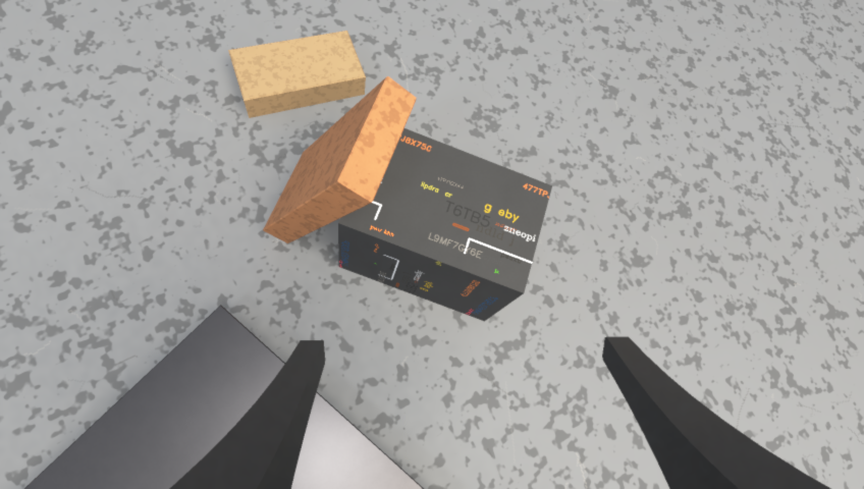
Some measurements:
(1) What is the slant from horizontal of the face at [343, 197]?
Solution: 90 deg
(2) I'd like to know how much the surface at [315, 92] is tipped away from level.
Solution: 89 deg
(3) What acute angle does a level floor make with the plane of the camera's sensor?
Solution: 22 deg
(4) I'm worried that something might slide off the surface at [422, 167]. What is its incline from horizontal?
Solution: 0 deg
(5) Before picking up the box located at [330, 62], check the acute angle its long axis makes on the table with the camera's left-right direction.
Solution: 21 deg
